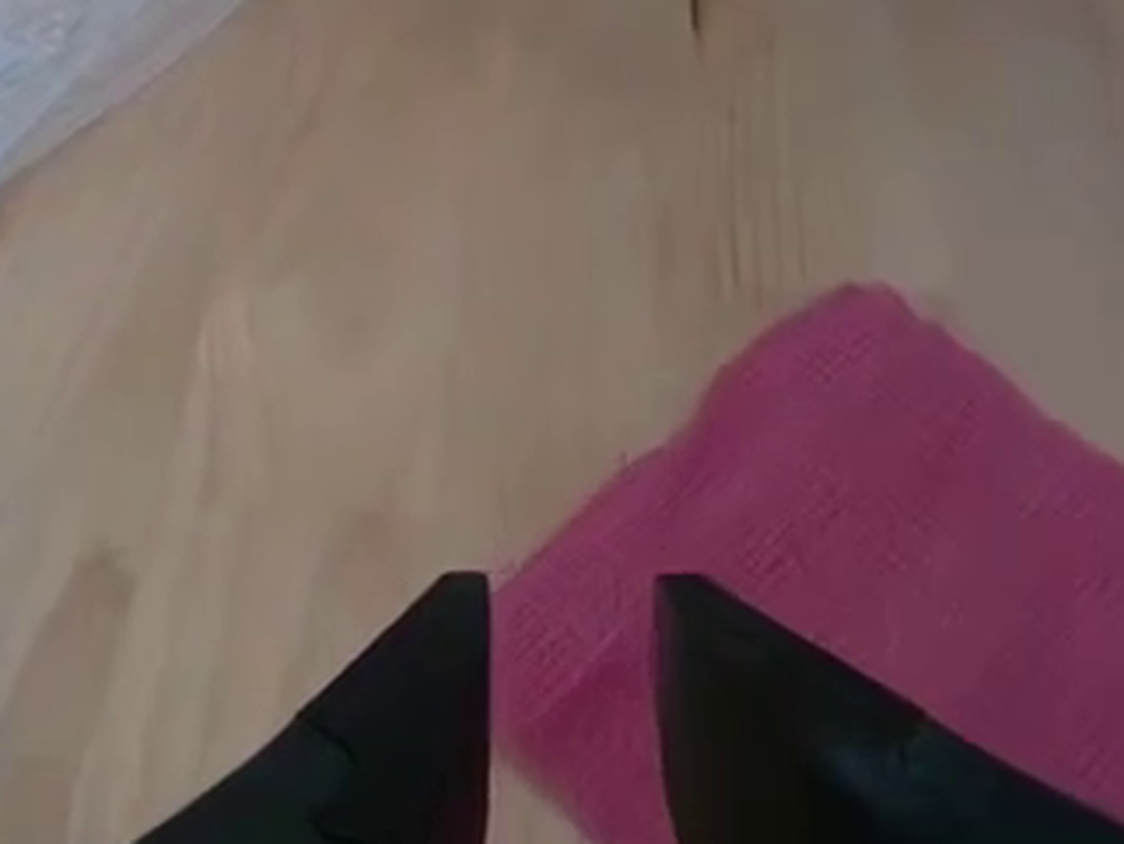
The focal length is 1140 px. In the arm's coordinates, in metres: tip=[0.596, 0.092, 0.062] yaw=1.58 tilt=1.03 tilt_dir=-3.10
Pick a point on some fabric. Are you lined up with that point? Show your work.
Fabric: pixel (866, 488)
Spot straight below the gripper: (562, 805)
Error right in the image: about 0.047 m
Error up in the image: about 0.046 m
Image right, in the arm's axes = (cos(yaw), sin(yaw)) = (cos(1.58), sin(1.58)) = (-0.009, 1.000)
Image up, in the arm's axes = (-sin(yaw), cos(yaw)) = (-1.000, -0.009)
Move = error right * image right + error up * image up = 0.047 * (-0.009, 1.000) + 0.046 * (-1.000, -0.009) = (-0.046, 0.047) m
Target = tip + move = (0.596, 0.092) + (-0.046, 0.047) = (0.550, 0.139) m
Distance to move = sqrt((-0.046)^2 + 0.047^2) = 0.066 m
Lined up (within 0.02 m)? 0.066 >= 0.02, so no
